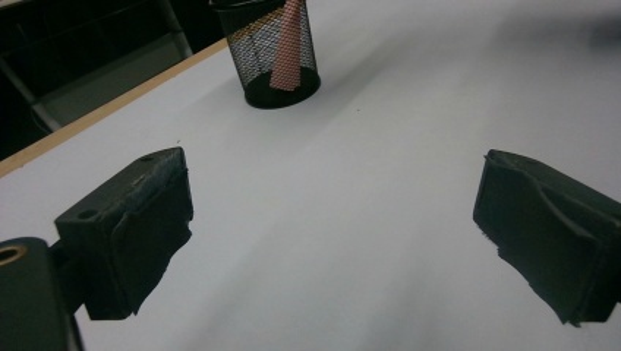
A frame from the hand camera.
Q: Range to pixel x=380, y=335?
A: 0.138 metres
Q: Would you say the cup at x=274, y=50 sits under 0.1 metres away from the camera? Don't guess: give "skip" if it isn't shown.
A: no
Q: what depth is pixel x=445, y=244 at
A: 0.166 metres
